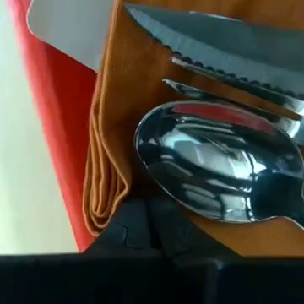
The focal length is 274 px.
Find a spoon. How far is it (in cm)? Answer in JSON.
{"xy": [222, 172], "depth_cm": 9.7}
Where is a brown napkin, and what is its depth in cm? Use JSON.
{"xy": [143, 63], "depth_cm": 9.7}
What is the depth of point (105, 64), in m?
0.096
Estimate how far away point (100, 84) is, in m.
0.099
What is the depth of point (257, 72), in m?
0.086
